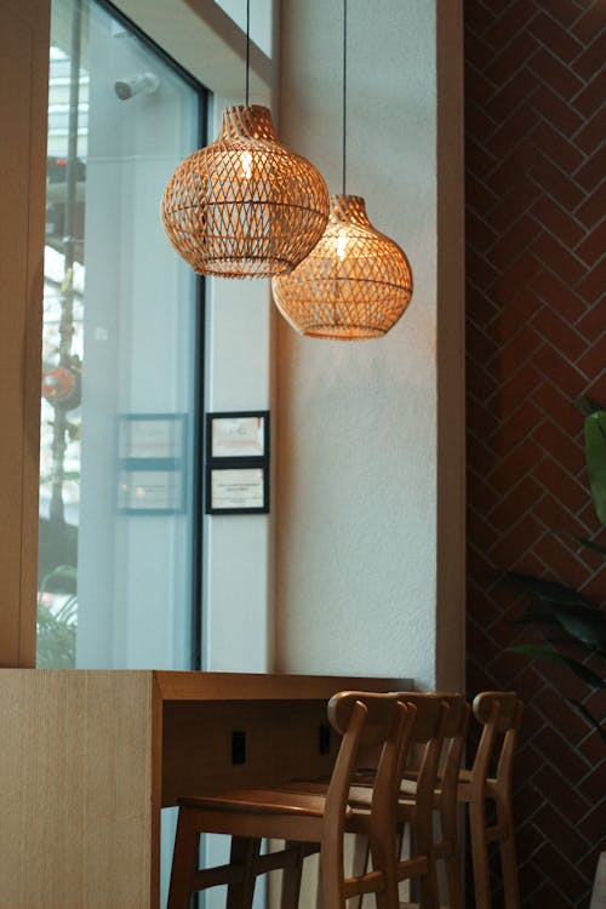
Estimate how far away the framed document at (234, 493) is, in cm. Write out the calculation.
Edges: (209, 490), (266, 490)
True size ≈ 20.1 cm
Size in the image = 266 − 209 = 57 px
Focal length ≈ 1290 px
Distance from the camera = focal length × true size / size in the image = 1290 × 20.1 / 57 = 454.9 cm
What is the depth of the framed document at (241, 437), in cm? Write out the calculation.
Edges: (206, 434), (268, 434)
True size ≈ 22.5 cm
Size in the image = 268 − 206 = 62 px
Distance from the camera = focal length × true size / size in the image = 1290 × 22.5 / 62 = 468.1 cm
